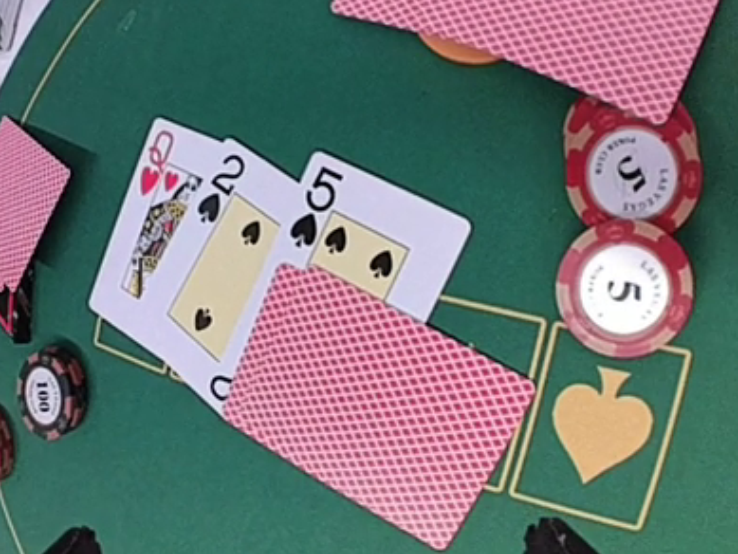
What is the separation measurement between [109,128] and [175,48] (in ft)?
0.16

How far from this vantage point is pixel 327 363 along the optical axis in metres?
0.22

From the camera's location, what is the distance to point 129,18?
10.62 inches

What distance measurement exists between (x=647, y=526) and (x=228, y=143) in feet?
0.65

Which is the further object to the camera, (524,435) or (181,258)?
(181,258)

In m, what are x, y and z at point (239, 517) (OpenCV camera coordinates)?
(-0.047, 0.091, 0.232)

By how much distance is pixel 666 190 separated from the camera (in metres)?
0.17

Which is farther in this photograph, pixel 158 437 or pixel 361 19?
pixel 158 437

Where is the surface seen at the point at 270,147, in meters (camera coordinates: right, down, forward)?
(-0.036, -0.047, 0.234)

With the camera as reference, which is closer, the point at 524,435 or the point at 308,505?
the point at 524,435

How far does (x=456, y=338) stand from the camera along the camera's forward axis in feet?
0.67

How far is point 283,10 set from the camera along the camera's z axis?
23.6 cm

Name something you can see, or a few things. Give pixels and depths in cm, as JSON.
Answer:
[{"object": "red-backed card", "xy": [372, 401], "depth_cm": 21.3}]

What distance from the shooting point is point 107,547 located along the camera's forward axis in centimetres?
25.9

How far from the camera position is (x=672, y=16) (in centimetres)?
17.3

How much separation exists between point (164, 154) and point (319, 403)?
4.71 inches

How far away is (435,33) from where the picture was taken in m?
0.20

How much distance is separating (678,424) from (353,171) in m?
0.13
